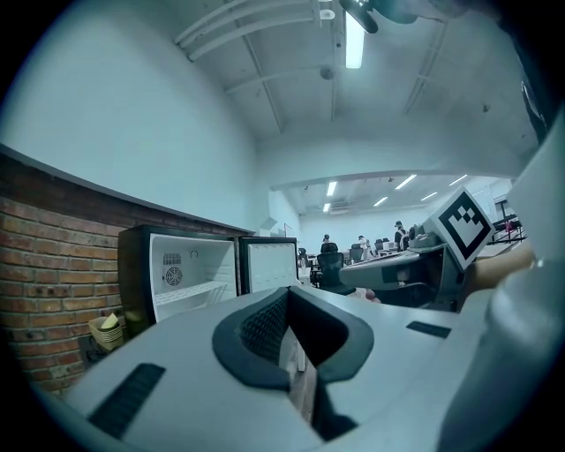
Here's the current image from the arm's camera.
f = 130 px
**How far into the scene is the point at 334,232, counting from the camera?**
Close to 471.8 cm.

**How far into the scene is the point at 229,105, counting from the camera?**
Close to 132.5 cm.

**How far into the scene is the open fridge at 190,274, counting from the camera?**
Close to 56.2 cm.

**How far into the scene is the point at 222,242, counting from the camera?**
Close to 55.7 cm.

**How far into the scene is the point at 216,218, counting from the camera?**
Close to 113.8 cm.

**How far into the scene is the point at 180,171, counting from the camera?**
Close to 75.1 cm.

